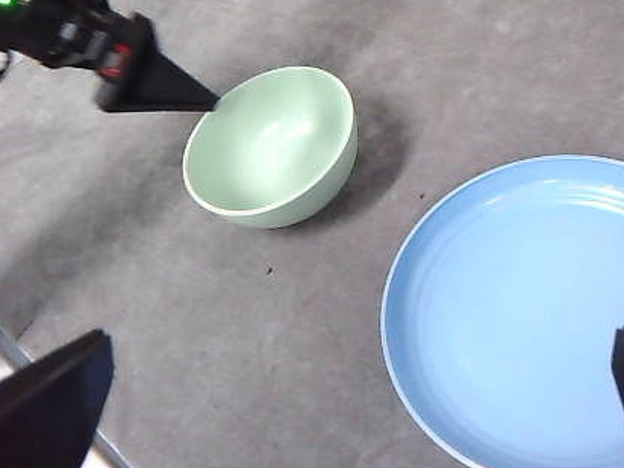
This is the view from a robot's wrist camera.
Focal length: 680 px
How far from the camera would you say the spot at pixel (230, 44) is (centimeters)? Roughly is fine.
About 66cm.
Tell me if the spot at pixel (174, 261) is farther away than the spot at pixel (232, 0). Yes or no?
No.
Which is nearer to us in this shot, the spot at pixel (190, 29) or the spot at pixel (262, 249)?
The spot at pixel (262, 249).
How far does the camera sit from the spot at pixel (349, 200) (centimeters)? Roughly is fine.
About 50cm.
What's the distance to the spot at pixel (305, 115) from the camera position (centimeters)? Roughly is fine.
About 54cm.
